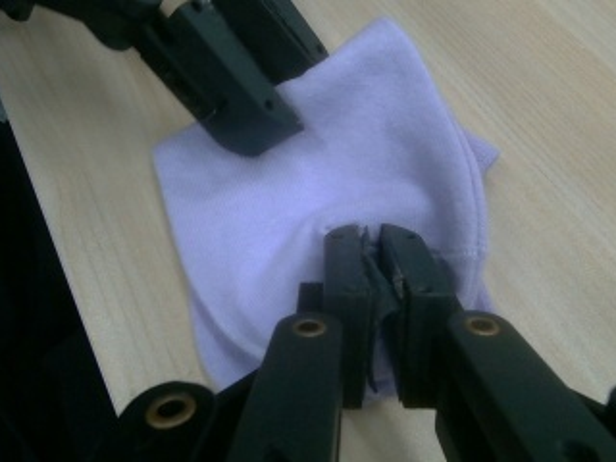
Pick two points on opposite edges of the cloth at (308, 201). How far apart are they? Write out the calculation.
Physical size: about 10.3 cm
Endpoints: (174, 241), (493, 148)
Apparent size = sqrt((493 - 174)^2 + (241 - 148)^2) = 332 px
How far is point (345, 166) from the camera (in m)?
0.105
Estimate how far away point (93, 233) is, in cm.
12.8
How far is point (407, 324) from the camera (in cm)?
6.8
